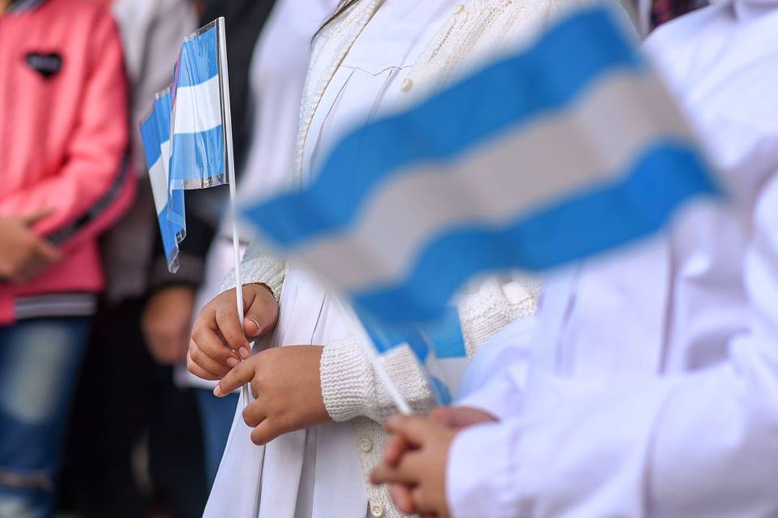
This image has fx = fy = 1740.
What distance separates the small handheld flag @ (494,176) from the white flag stick @ (232,172)? [centimetres] Just the number.
Answer:
36.2
Roughly how long would you say the white flag stick @ (232,172) is? [centimetres] Just the number.
Answer:
26.4
From the image, estimate how long the small handheld flag @ (494,176) really is. [centimetres] Just the number.
Answer:
20.2
